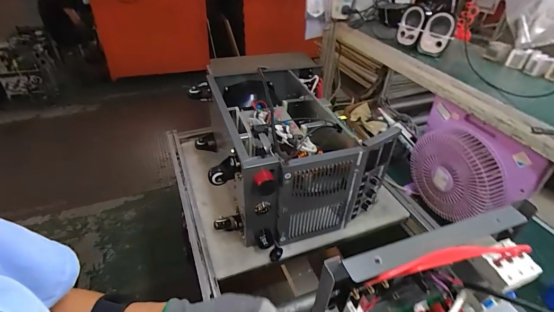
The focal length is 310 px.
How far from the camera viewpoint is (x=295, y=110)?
1.018 m

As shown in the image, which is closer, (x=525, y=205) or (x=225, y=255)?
(x=525, y=205)

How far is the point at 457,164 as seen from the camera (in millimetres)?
851

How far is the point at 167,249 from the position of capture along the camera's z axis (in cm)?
177.6

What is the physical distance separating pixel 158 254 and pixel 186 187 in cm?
92.9

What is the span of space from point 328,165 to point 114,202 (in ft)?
5.901

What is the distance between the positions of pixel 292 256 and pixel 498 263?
55.0cm

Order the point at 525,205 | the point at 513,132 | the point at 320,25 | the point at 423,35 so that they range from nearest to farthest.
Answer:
the point at 525,205
the point at 513,132
the point at 423,35
the point at 320,25

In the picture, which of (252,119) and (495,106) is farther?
(252,119)

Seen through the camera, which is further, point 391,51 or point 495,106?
point 391,51

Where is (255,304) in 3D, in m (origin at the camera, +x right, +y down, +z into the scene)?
(-0.024, 0.160, 0.333)

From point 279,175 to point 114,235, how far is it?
148.3 cm

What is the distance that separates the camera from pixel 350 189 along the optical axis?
0.792 meters

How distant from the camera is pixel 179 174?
3.502ft

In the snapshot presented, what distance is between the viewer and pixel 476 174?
83.3 centimetres

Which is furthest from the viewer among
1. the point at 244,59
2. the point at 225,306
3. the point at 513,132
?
the point at 244,59

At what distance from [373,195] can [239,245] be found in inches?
16.21

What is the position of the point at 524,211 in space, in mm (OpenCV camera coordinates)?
(302, 68, 375)

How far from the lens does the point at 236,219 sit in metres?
0.846

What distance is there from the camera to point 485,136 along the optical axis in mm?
759

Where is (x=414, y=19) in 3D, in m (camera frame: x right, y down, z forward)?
(0.412, -0.407, 0.924)

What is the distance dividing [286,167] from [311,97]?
409mm

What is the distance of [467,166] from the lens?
840 millimetres
